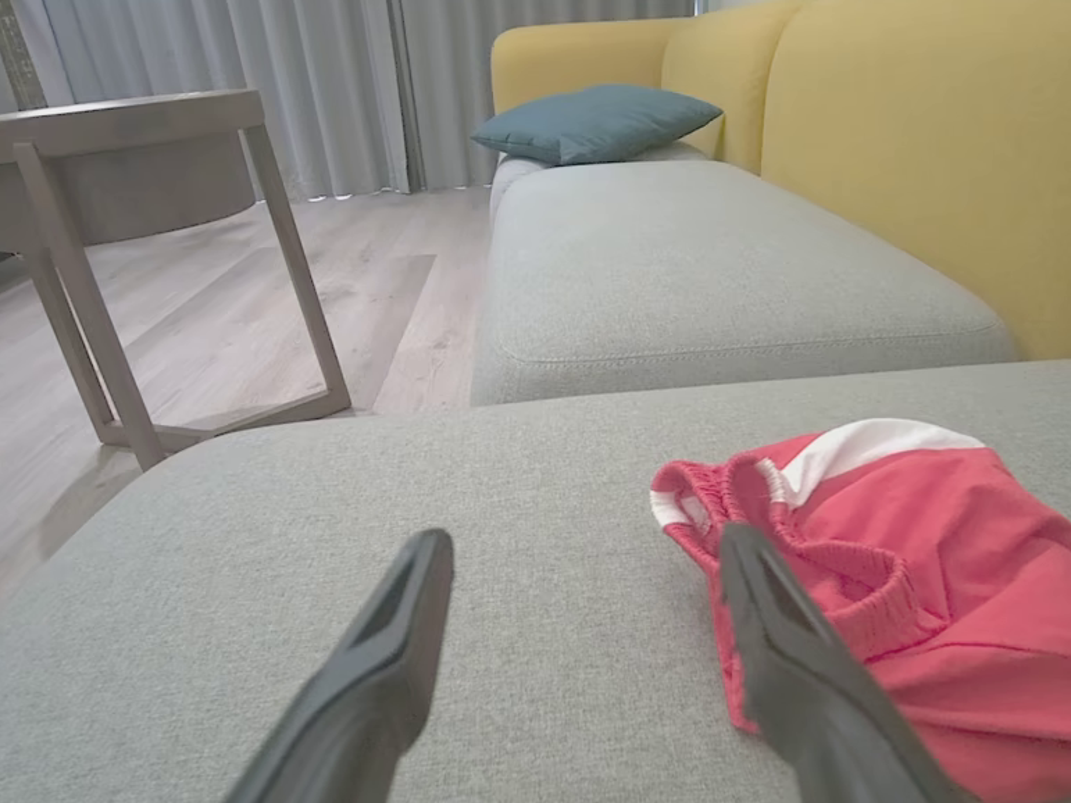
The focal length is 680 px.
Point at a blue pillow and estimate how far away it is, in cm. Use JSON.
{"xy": [593, 120], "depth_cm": 160.1}
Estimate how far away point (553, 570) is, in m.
0.314
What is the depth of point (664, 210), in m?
1.020
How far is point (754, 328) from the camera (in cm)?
66.6
